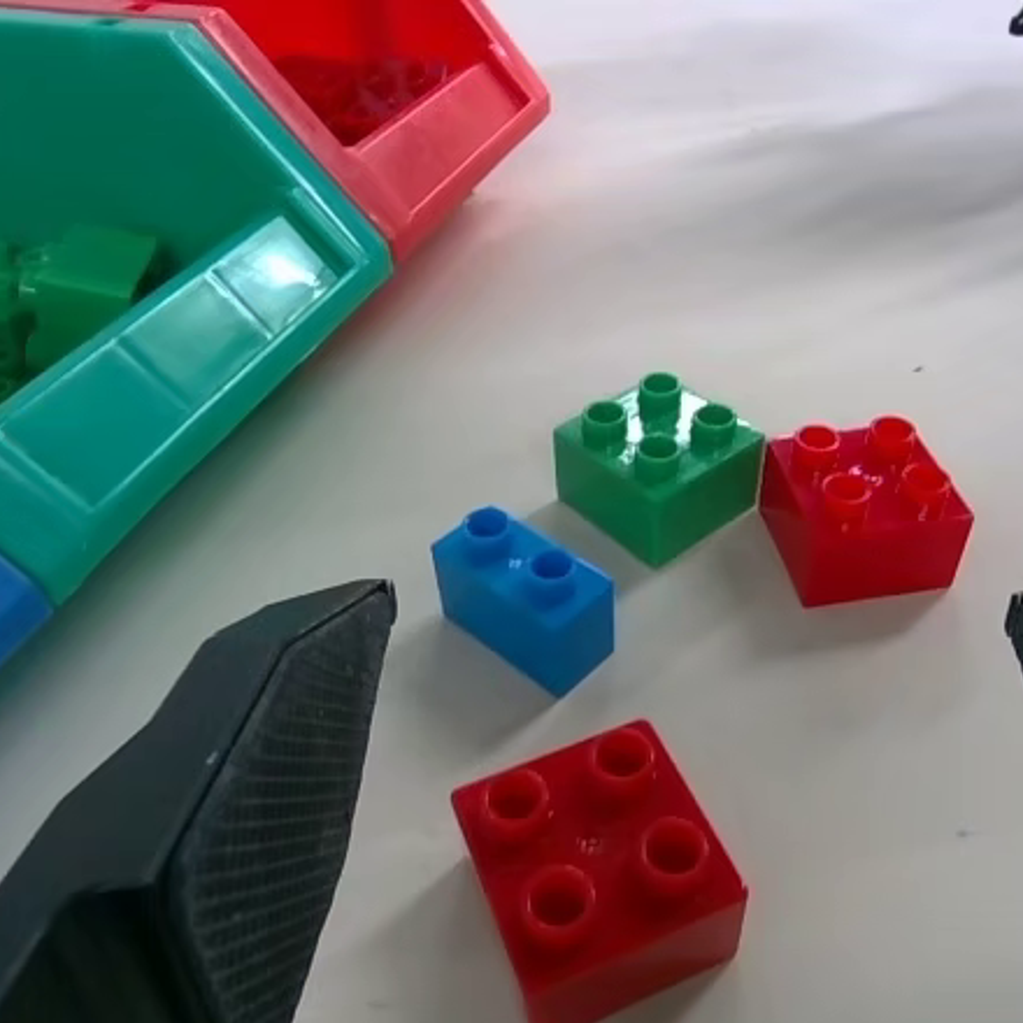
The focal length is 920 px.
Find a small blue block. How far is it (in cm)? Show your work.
Pixel: (524, 601)
Edge pixels: (443, 535), (607, 654)
Size in pixels = √((607 − 443)² + (654 − 535)²) = 203 px
Physical size ≈ 3.8 cm
Distance = focal length × physical size / size in pixels = 920 × 3.8 / 203 = 17.2 cm
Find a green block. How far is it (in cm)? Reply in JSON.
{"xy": [659, 468], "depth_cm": 18.6}
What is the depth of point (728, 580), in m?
0.194
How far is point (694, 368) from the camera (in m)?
0.248
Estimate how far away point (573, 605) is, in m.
0.164
